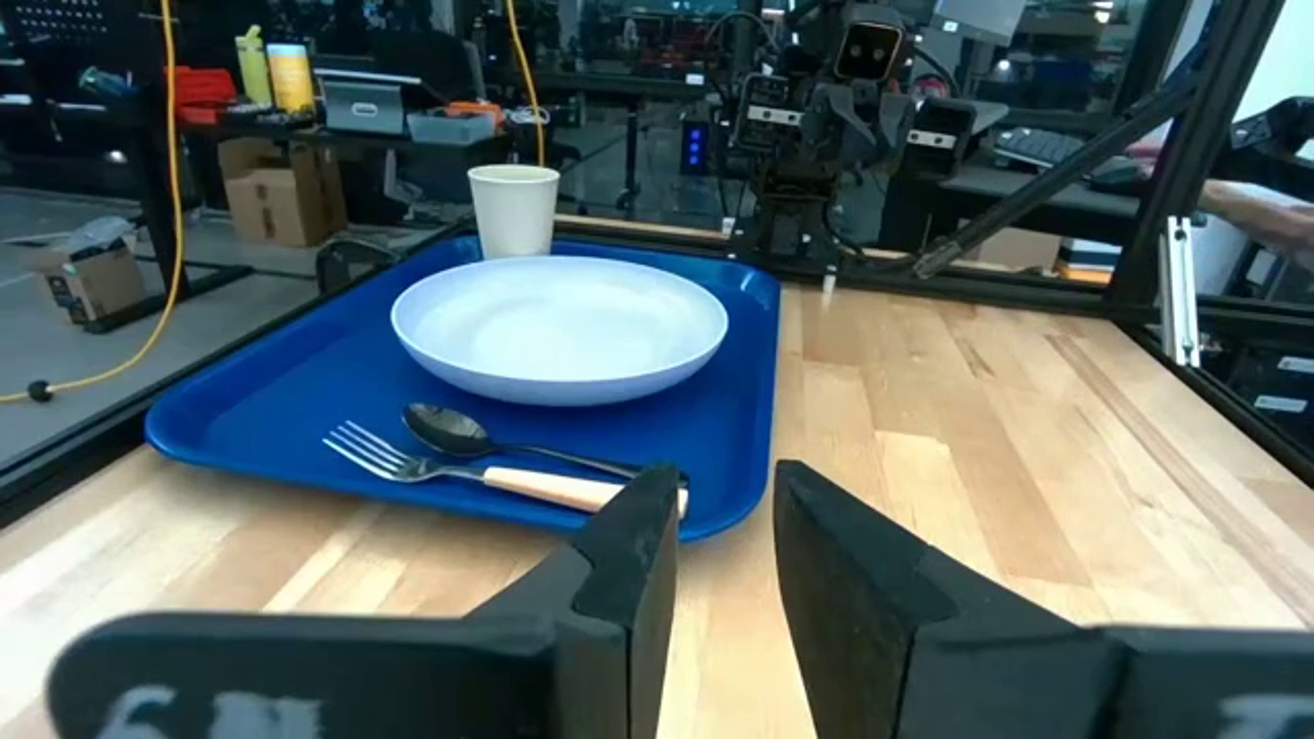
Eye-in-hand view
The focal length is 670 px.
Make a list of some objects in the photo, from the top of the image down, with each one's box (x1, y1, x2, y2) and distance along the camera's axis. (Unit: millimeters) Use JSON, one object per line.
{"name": "yellow bottle", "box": [236, 25, 273, 105], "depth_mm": 2166}
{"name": "yellow bottle", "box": [267, 43, 314, 113], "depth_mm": 2086}
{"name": "black keyboard", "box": [994, 127, 1086, 168], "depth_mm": 1257}
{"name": "cardboard box", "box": [220, 140, 347, 246], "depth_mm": 3206}
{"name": "white cup", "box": [468, 164, 561, 259], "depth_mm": 598}
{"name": "cardboard box", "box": [967, 228, 1059, 271], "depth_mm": 947}
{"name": "blue tray", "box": [146, 238, 780, 540], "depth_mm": 416}
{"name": "cardboard box", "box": [27, 240, 146, 324], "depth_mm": 2675}
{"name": "white plate", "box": [392, 257, 729, 406], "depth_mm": 540}
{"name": "black spoon", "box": [402, 402, 643, 480], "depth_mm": 377}
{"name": "silver fork", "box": [322, 421, 622, 511], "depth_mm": 395}

